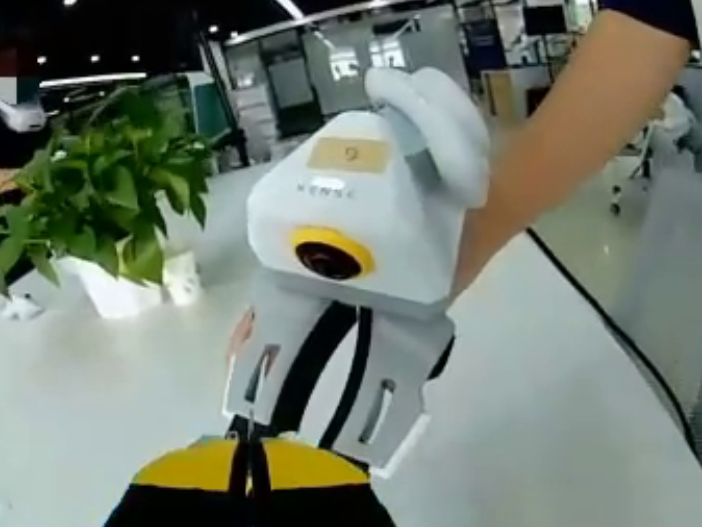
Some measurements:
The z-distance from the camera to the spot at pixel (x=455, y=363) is 41.0 cm.
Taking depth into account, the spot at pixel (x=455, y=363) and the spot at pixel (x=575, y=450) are 15.6 cm apart.
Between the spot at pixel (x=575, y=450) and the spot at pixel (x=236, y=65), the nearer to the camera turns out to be the spot at pixel (x=575, y=450).
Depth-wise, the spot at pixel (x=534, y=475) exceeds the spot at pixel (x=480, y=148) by 11.6 cm.
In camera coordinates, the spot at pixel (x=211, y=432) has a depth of 37.2 cm.
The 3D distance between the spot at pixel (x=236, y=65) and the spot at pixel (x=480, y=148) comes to 553.6 cm.
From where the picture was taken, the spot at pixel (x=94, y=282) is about 60.0 cm away.
